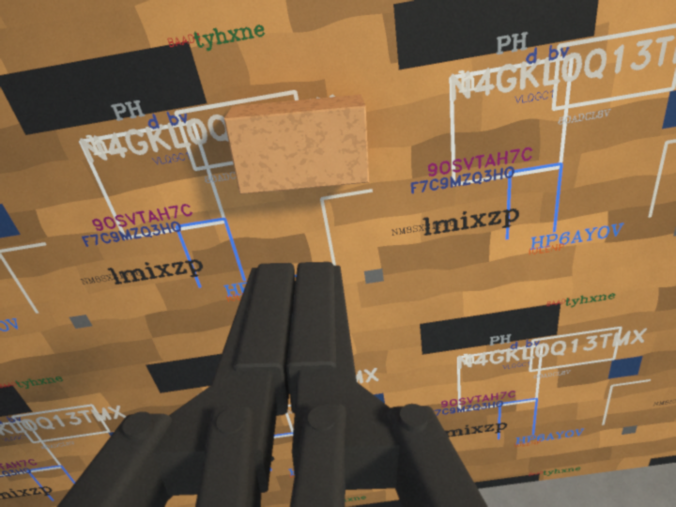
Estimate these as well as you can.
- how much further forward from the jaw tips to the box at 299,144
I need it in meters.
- 0.11 meters.
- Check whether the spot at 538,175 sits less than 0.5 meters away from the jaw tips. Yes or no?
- Yes.
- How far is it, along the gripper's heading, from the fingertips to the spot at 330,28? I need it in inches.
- 6 inches.
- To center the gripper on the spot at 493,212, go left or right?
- Right.
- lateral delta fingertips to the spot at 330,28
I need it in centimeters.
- Right: 1 centimeter.
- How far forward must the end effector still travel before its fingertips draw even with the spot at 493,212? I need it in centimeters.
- 14 centimeters.
